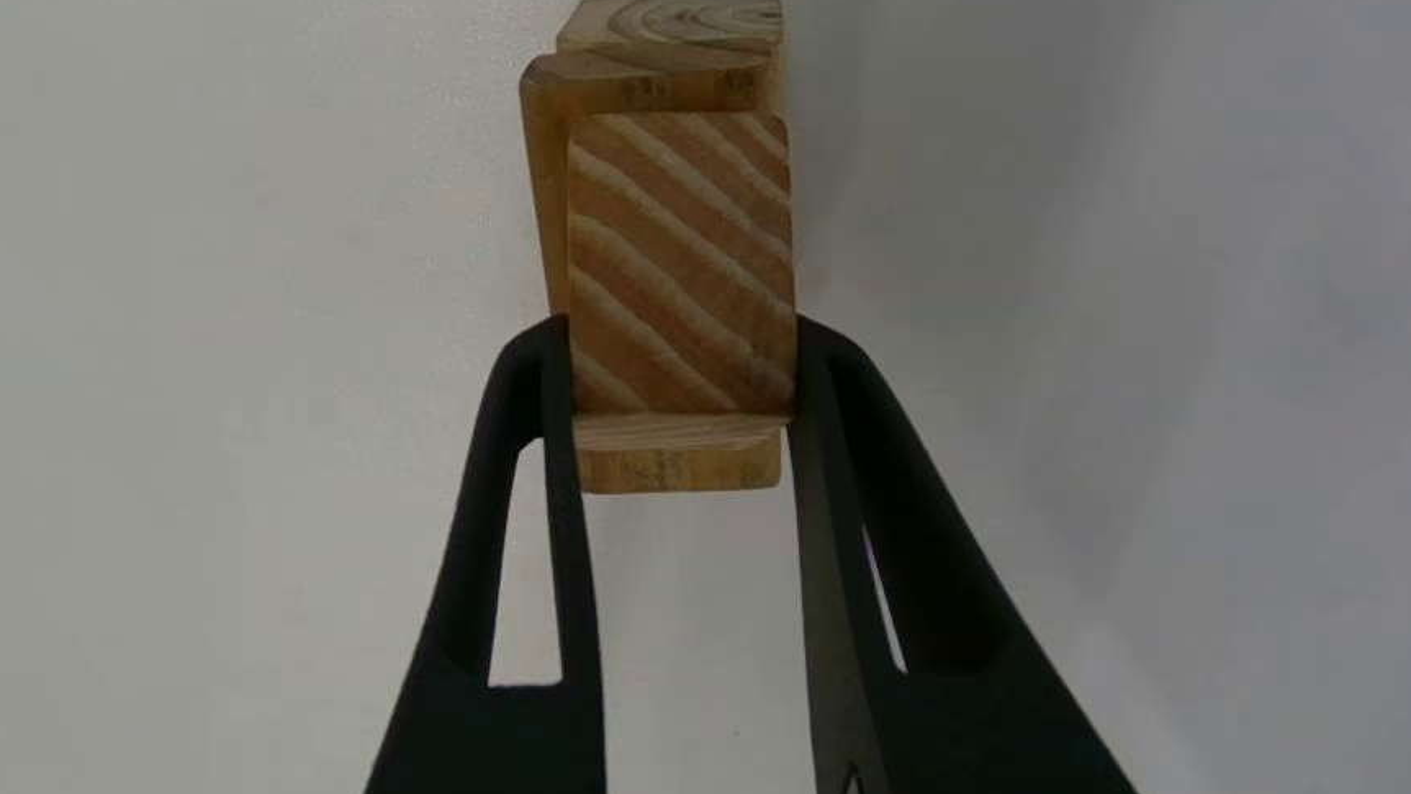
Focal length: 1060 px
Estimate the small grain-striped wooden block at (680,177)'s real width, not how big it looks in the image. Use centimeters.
My estimate is 2.4 centimeters.
